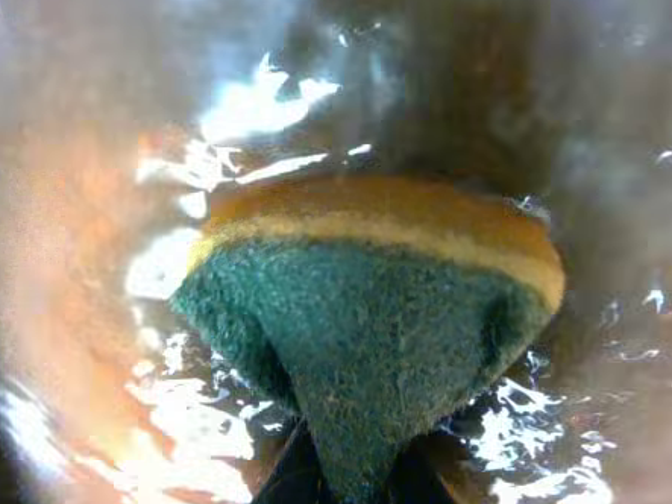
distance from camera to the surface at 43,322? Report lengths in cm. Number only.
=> 10.5
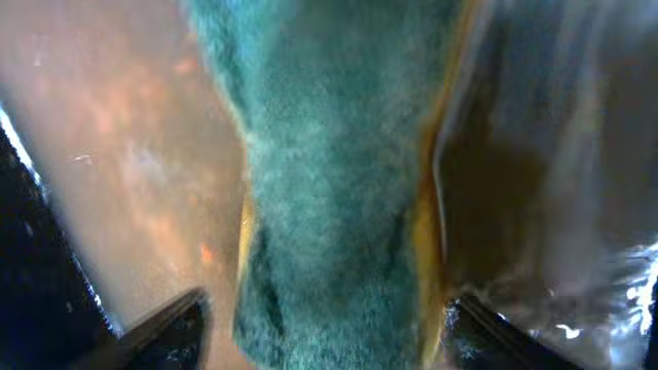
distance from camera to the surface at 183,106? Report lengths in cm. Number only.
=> 9.1
